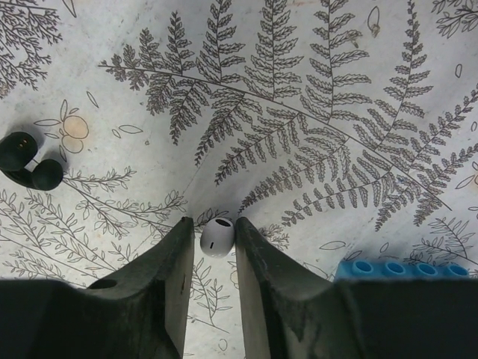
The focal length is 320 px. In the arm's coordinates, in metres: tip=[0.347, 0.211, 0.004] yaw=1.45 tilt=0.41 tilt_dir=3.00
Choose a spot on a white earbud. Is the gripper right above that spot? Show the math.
White earbud: at (216, 239)
Spot straight below the gripper: (214, 222)
Error right in the picture ≈ 0.000 m
Error up in the picture ≈ -0.004 m
Picture right, in the arm's axes = (cos(yaw), sin(yaw)) = (cos(1.45), sin(1.45)) = (0.121, 0.993)
Picture up, in the arm's axes = (-sin(yaw), cos(yaw)) = (-0.993, 0.121)
Move = error right × picture right + error up × picture up = 0.000 × (0.121, 0.993) + (-0.004) × (-0.993, 0.121) = (0.004, 0.000) m
Goal = tip + move = (0.347, 0.211) + (0.004, 0.000) = (0.351, 0.211) m
Distance to move = √(0.004² + 0.000²) = 0.004 m
Lined up (within 0.02 m)? 0.004 < 0.02, so yes
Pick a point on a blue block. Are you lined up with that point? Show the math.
Blue block: at (358, 269)
Spot straight below the gripper: (214, 222)
Error right in the picture ≈ 0.068 m
Error up in the picture ≈ -0.023 m
Picture right, in the arm's axes = (cos(yaw), sin(yaw)) = (cos(1.45), sin(1.45)) = (0.121, 0.993)
Picture up, in the arm's axes = (-sin(yaw), cos(yaw)) = (-0.993, 0.121)
Move = error right × picture right + error up × picture up = 0.068 × (0.121, 0.993) + (-0.023) × (-0.993, 0.121) = (0.031, 0.065) m
Goal = tip + move = (0.347, 0.211) + (0.031, 0.065) = (0.378, 0.276) m
Distance to move = √(0.031² + 0.065²) = 0.072 m
Lined up (within 0.02 m)? 0.072 ≥ 0.02, so no
